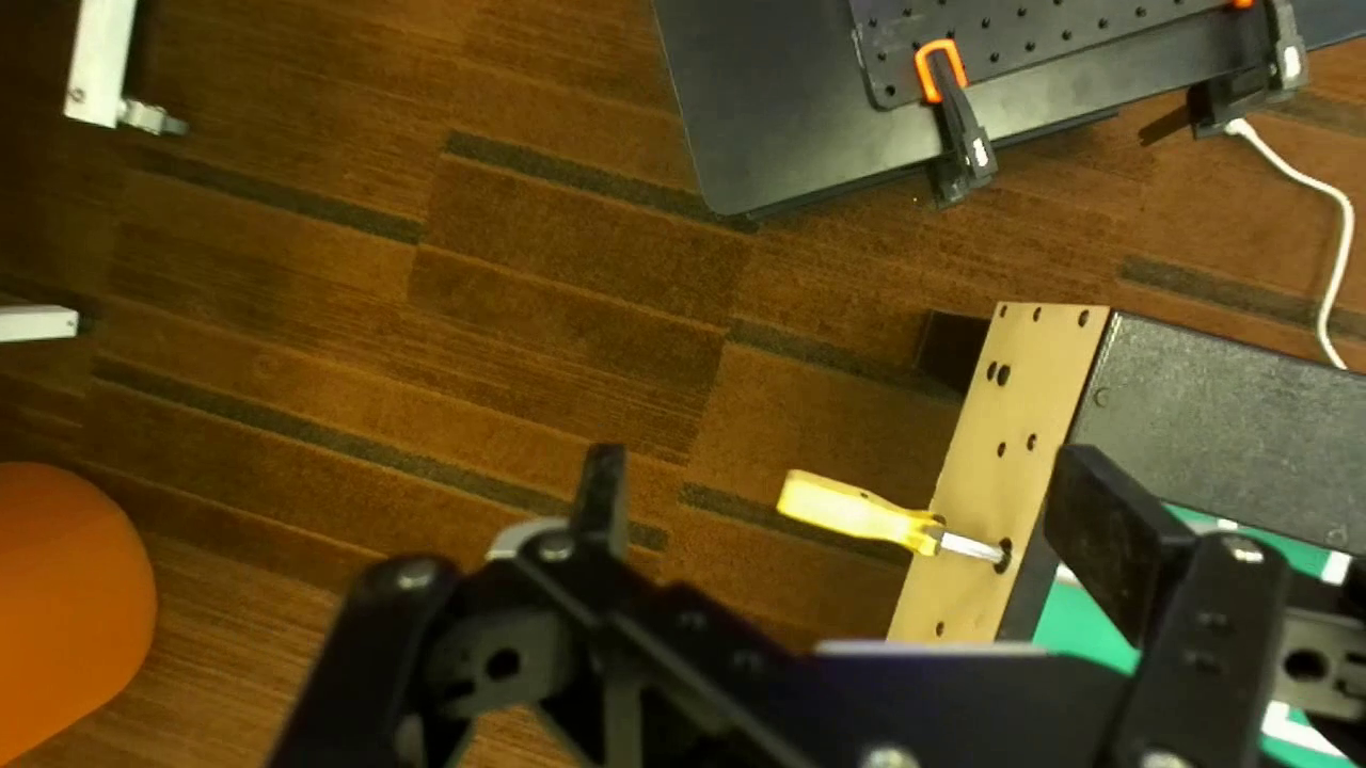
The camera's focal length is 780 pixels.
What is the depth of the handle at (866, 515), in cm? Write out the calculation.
Real size ≈ 12.6 cm
Edges: (782, 489), (940, 538)
Size in the image = √((940 - 782)² + (538 - 489)²) = 165 px
Distance from the camera = focal length · real size / size in the image = 780 · 12.6 / 165 = 59.6 cm
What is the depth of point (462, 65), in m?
1.548
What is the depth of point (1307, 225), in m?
1.374
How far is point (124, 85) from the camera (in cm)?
165.6
